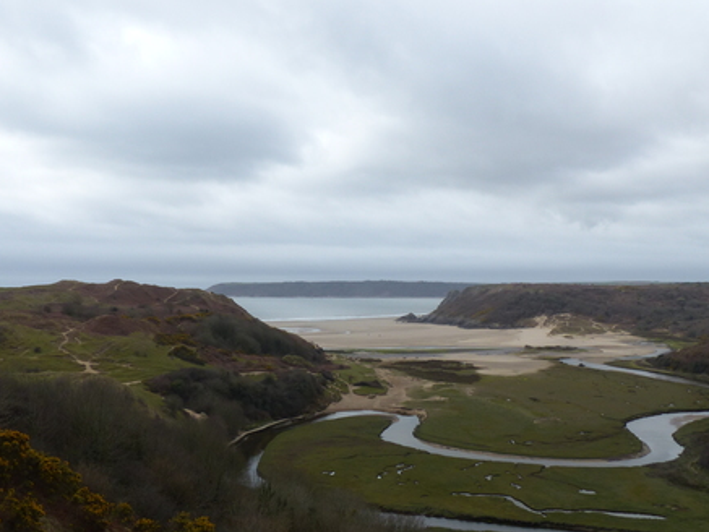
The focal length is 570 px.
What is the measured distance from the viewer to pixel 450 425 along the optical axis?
225ft

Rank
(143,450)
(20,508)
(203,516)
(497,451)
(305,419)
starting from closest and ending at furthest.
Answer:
(20,508), (203,516), (143,450), (497,451), (305,419)

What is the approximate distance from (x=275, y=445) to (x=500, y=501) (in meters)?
26.6

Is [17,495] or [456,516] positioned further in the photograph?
[456,516]

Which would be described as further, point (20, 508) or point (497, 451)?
point (497, 451)

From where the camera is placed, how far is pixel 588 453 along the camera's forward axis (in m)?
57.7

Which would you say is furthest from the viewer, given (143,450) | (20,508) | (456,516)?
(456,516)

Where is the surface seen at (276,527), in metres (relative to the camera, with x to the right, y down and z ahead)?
(-3.58, 12.09, 25.77)

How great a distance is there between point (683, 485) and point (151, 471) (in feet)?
141

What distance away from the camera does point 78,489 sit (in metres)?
22.1

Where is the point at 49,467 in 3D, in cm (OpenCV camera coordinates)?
(-1174, 780, 2182)

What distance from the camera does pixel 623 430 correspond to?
66.1 metres

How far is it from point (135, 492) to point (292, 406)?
52.5m

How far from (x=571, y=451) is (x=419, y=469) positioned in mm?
17977

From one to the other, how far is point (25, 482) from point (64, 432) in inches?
357

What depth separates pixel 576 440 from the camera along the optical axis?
62517mm

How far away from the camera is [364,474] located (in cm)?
5096

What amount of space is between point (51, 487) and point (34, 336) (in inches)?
2422

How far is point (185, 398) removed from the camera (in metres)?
65.8

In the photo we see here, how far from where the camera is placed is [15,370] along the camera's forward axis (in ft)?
190

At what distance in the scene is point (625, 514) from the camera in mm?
41433

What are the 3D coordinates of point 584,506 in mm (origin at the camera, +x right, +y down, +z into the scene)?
(17899, 18728, 43041)

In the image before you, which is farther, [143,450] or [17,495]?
[143,450]
